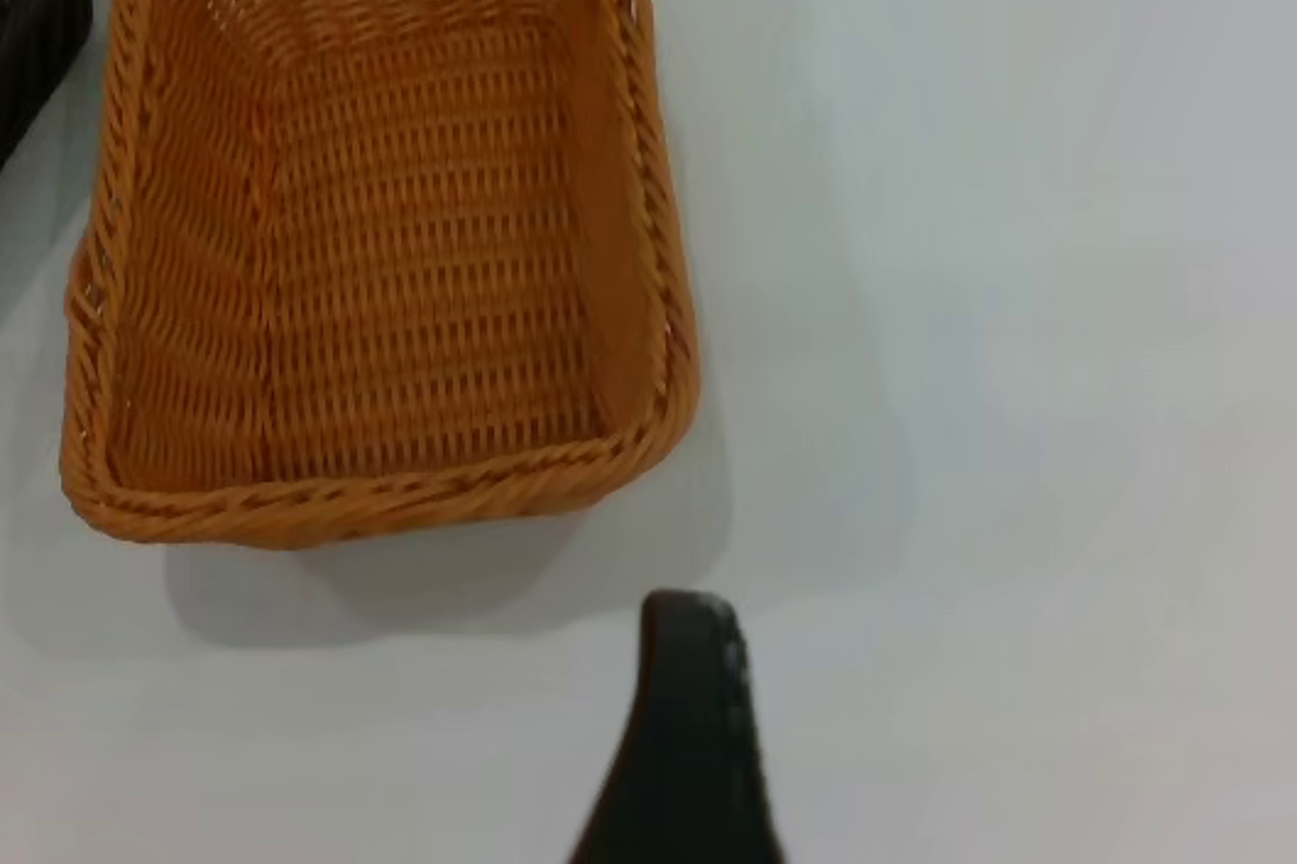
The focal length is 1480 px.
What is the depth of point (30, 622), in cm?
51.9
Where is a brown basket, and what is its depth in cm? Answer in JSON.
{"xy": [380, 182], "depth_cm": 58.8}
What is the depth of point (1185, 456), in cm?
48.5
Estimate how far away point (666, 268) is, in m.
0.467
